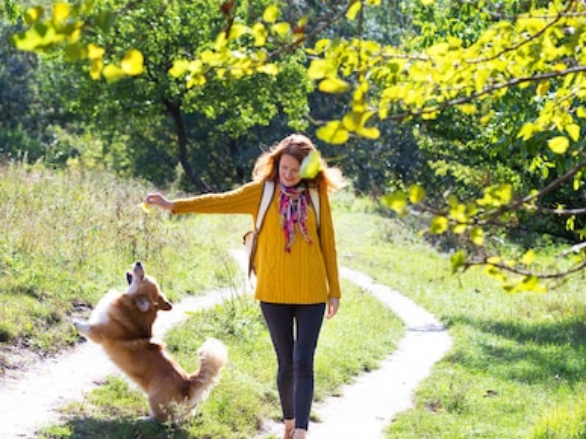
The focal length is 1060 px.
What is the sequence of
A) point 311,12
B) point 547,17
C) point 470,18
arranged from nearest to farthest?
point 311,12
point 547,17
point 470,18

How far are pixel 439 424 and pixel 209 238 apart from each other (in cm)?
1140

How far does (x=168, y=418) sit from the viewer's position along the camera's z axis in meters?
8.37

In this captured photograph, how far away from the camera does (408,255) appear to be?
25209 millimetres

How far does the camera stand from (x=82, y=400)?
8.94 metres

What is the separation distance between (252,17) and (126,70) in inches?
41.2

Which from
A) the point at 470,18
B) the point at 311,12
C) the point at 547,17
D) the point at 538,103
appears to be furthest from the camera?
the point at 470,18

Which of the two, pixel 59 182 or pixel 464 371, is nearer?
pixel 464 371

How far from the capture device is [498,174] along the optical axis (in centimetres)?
1981

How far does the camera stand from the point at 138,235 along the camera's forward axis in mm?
15409

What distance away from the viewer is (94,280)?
1302cm

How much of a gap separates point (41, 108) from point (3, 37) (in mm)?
3346

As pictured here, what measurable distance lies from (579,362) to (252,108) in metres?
21.3

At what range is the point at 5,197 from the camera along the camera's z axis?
1508cm

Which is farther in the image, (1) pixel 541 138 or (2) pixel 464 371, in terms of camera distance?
(2) pixel 464 371

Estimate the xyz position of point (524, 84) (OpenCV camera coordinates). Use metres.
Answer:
(1.02, -0.60, 4.68)

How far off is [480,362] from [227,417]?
4477mm

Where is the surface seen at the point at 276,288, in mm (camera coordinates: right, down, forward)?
(-126, 521, 8018)

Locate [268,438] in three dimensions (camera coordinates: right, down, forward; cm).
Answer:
(-20, 185, 896)

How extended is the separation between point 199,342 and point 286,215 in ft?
11.4

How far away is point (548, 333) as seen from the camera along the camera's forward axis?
47.5 feet

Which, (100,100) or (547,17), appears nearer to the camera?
(547,17)

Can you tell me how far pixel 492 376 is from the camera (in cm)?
1177
